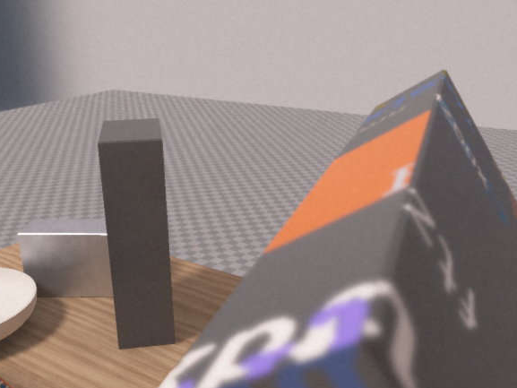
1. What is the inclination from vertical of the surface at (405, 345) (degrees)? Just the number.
32
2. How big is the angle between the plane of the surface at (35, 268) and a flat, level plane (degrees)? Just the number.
90
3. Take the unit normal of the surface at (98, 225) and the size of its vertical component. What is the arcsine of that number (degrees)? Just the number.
90
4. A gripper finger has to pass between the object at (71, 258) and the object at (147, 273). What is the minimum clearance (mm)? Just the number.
7
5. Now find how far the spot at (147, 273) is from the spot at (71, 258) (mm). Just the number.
81
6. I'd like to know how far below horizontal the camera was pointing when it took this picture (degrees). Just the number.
19
